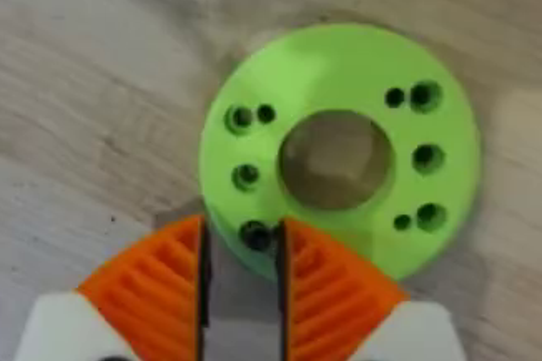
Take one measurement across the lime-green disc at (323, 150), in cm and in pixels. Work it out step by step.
True span ≈ 9.0 cm
Edges: (200, 149), (481, 152)
Apparent span = √((481 − 200)² + (152 − 149)²) = 281 px
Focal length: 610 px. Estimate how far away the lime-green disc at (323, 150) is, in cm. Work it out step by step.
Distance = focal length × true span / apparent span = 610 × 9.0 / 281 = 19.5 cm
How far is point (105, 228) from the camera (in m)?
0.232
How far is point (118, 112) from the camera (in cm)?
22.2
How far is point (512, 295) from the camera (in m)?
0.220
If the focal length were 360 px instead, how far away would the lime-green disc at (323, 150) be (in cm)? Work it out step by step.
Distance = focal length × true span / apparent span = 360 × 9.0 / 281 = 11.5 cm
